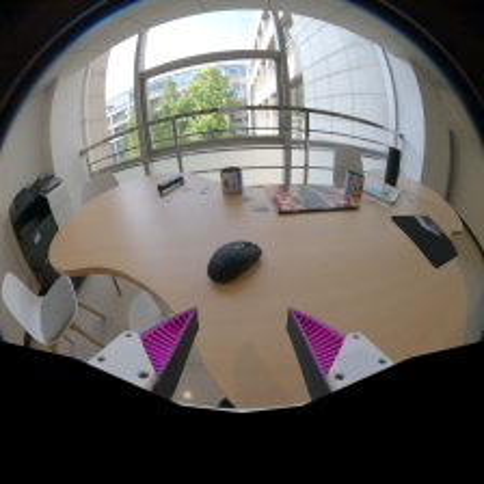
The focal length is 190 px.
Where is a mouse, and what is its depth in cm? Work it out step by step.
Position in the image: (230, 260)
Opposite edges: (212, 279), (249, 243)
Size in pixels = sqrt((249 - 212)**2 + (279 - 243)**2) = 52 px
True size ~ 9.3 cm
Distance = focal length * true size / size in pixels = 190 * 9.3 / 52 = 34.0 cm
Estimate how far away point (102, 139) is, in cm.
156.8
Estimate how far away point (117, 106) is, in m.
1.382
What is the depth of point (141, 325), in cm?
100.0
